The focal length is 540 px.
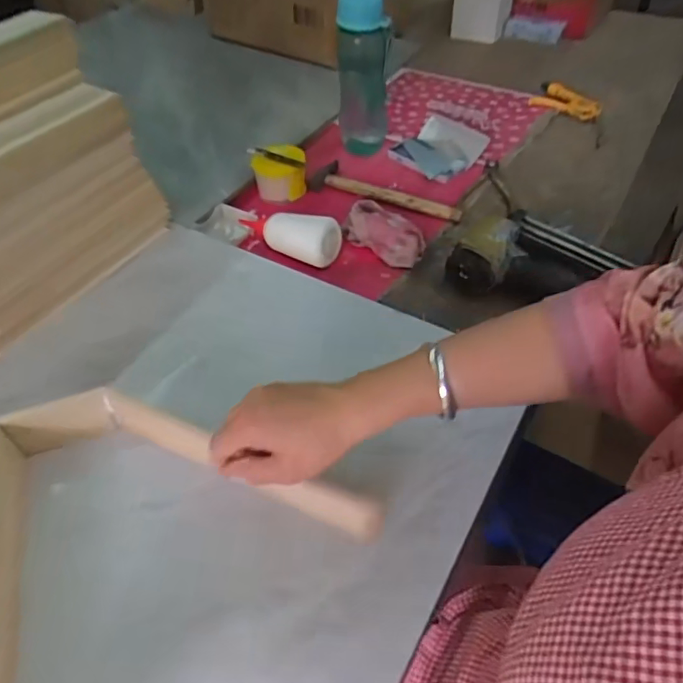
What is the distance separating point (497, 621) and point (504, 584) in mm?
72

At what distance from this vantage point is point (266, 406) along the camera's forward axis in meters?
0.411

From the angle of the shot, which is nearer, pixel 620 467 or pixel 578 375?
pixel 578 375

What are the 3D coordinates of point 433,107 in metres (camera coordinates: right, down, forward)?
(0.174, -0.445, 1.027)

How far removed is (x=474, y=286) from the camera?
2.168ft

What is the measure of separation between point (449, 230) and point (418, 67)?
59.3 centimetres

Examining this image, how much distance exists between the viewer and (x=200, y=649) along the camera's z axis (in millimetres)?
408

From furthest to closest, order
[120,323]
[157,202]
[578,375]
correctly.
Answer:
[157,202] → [120,323] → [578,375]

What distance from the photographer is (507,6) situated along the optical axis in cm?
124.6

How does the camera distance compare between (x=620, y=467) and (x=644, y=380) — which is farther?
(x=620, y=467)

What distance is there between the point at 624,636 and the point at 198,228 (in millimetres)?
705

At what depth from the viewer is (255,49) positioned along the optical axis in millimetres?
1249

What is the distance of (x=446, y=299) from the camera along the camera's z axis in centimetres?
66.7

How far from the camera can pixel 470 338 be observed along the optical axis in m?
0.413

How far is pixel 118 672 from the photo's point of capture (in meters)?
0.401

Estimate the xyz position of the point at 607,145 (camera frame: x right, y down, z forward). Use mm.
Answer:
(460, -339, 934)

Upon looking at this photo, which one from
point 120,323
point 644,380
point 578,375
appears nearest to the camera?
point 644,380

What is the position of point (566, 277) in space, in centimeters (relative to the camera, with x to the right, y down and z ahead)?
(27.9, -8.0, 67.0)

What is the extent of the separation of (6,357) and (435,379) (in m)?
0.477

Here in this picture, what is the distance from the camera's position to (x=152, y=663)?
1.326ft

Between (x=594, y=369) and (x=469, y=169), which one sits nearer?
(x=594, y=369)

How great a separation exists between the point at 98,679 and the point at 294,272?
465 millimetres

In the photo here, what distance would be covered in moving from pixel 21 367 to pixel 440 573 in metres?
0.482
